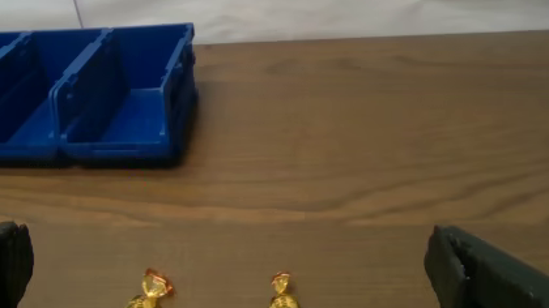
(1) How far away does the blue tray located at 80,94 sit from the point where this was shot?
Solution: 39.5 cm.
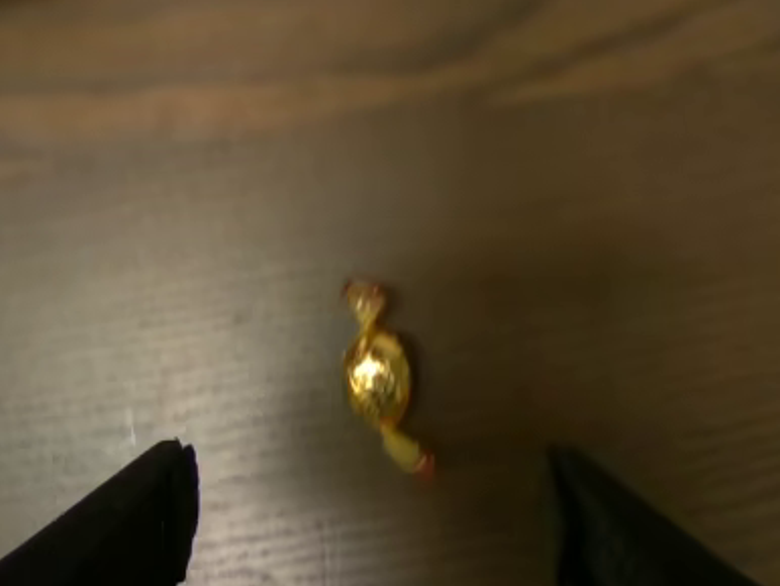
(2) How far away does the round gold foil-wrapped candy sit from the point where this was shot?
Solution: 18.5 cm.
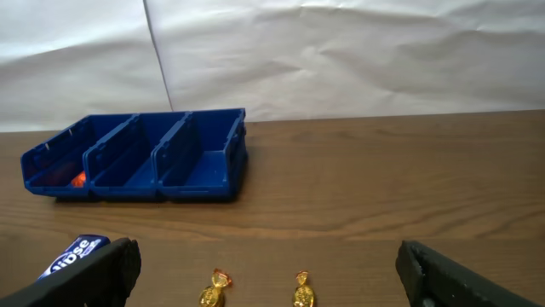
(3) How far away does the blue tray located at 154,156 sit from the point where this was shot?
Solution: 36.5 cm.
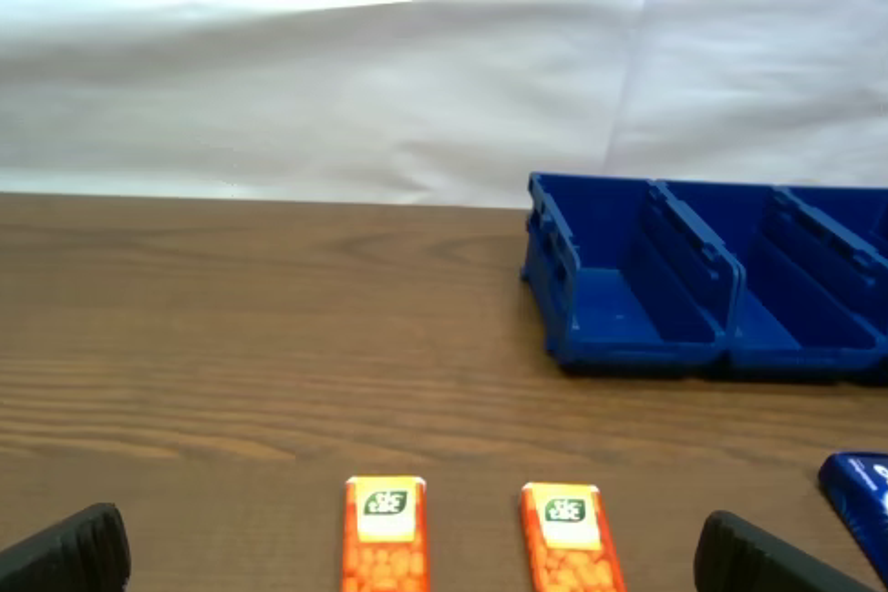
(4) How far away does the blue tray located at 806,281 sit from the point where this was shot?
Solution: 41.5 cm.
